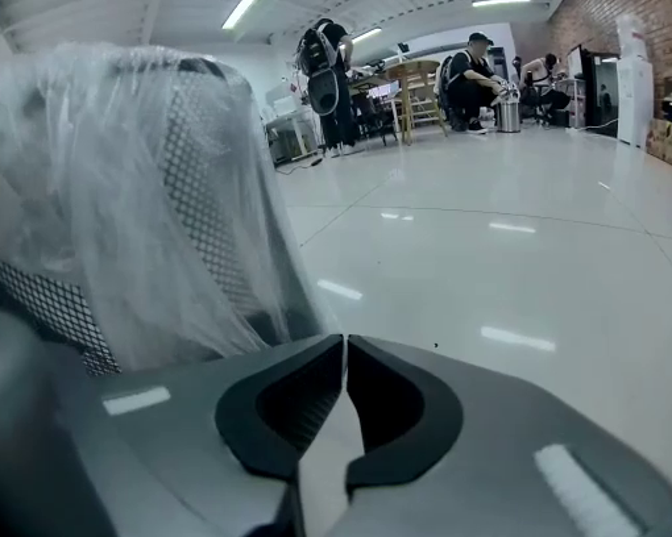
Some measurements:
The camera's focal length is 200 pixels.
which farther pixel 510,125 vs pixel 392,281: Pixel 510,125.
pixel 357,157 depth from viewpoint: 60.3 inches.
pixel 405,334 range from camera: 9.0 inches.
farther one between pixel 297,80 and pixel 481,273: Pixel 297,80.
